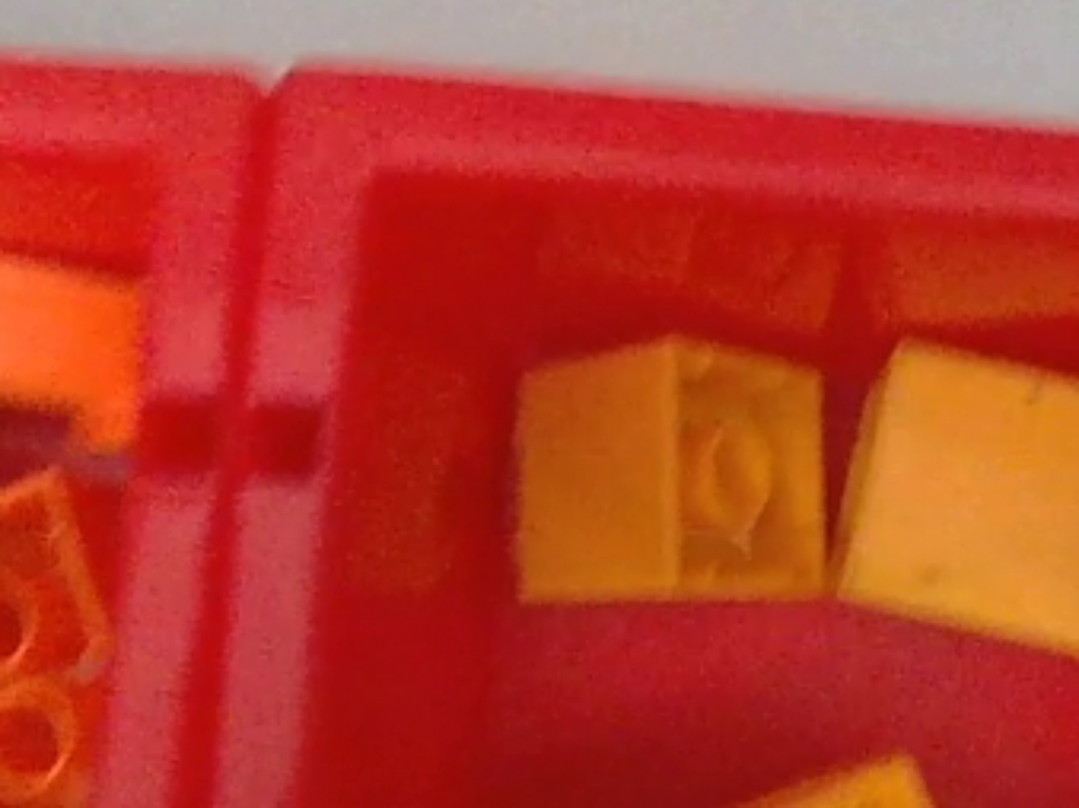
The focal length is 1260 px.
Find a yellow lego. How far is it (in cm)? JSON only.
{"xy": [669, 453], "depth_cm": 15.5}
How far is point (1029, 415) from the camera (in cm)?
15.3
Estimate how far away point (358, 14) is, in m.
0.195
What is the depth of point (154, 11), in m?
0.196
